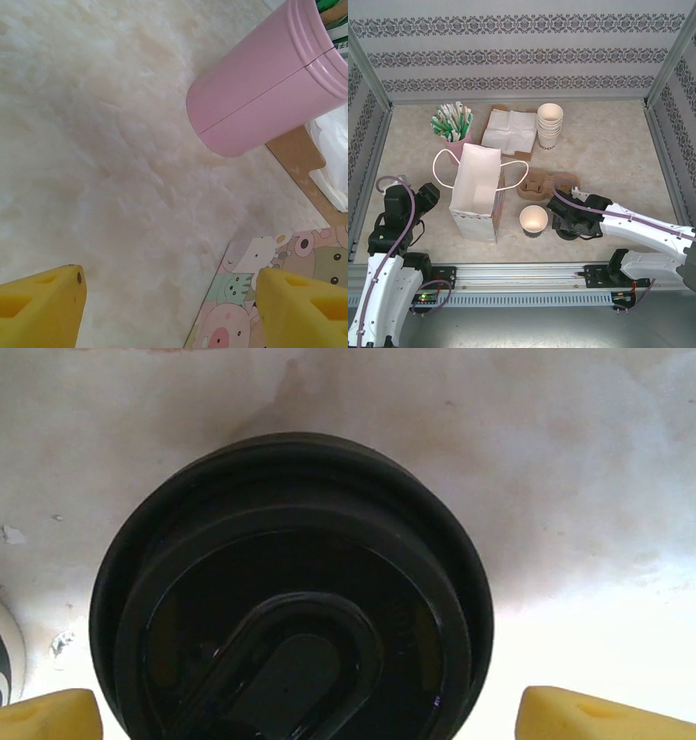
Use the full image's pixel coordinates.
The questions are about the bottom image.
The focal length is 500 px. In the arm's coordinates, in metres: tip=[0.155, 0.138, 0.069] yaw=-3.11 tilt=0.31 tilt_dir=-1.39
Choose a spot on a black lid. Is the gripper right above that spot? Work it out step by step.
Black lid: pixel (294, 625)
Where the gripper would land: (309, 701)
Gap right in the image ≈ -0.004 m
Gap up in the image ≈ 0.015 m
Image right, in the arm's axes = (cos(yaw), sin(yaw)) = (cos(-3.11), sin(-3.11)) = (-1.000, -0.032)
Image up, in the arm's axes = (-sin(yaw), cos(yaw)) = (0.032, -1.000)
Move = gap right × image right + gap up × image up = -0.004 × (-1.000, -0.032) + 0.015 × (0.032, -1.000) = (0.004, -0.015) m
New position = tip + move = (0.155, 0.138) + (0.004, -0.015) = (0.159, 0.123) m
Distance to move = √(0.004² + (-0.015)²) = 0.016 m
Lined up (within 0.02 m)? 0.016 < 0.02, so yes
